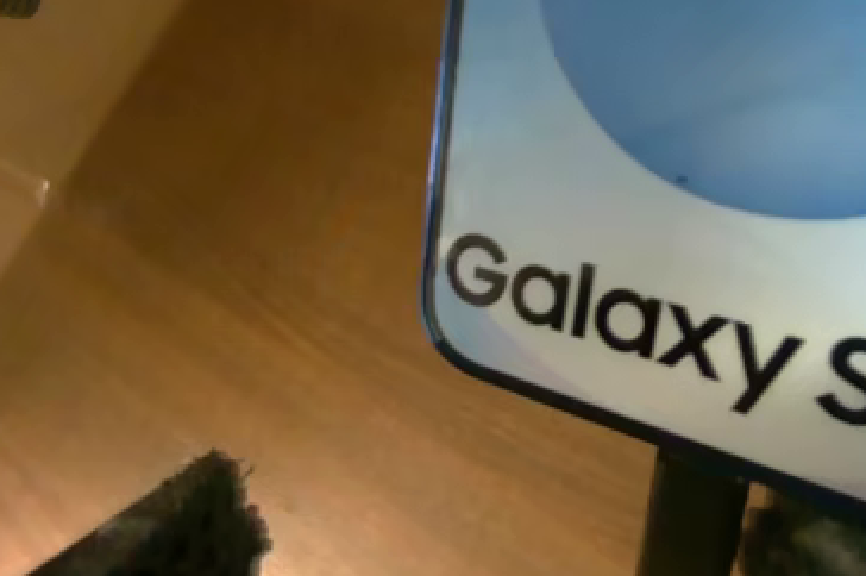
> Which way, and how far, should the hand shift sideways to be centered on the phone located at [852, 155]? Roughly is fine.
0.03 metres right.
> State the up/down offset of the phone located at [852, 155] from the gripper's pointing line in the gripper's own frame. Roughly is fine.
0.05 metres up.
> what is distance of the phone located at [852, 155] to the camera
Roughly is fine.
0.07 metres.
